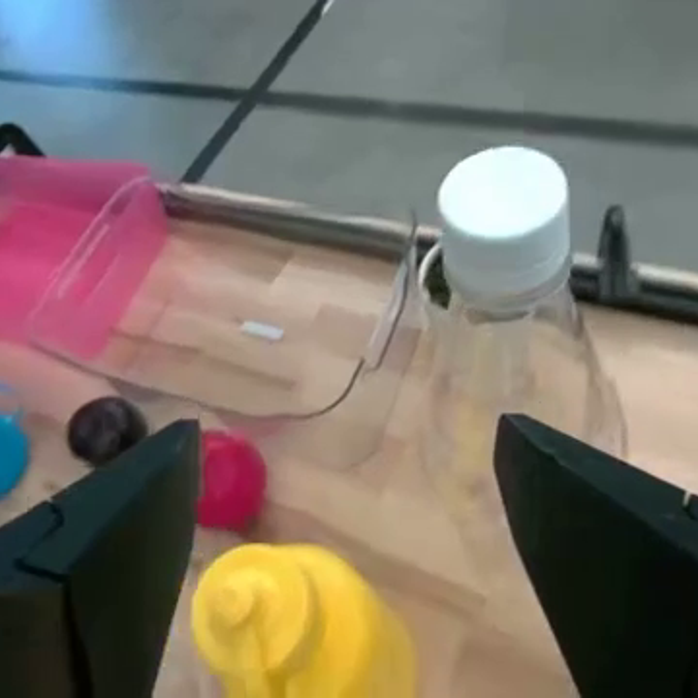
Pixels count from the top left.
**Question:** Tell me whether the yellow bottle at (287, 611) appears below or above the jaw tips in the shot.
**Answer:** below

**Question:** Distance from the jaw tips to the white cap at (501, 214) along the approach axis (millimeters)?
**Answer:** 49 millimeters

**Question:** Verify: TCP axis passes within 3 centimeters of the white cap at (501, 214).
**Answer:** no

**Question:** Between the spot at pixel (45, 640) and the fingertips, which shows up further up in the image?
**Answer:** the fingertips

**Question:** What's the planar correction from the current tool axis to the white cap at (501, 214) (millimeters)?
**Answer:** 34 millimeters right / 33 millimeters up

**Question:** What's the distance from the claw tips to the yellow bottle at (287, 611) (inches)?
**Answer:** 5.4 inches

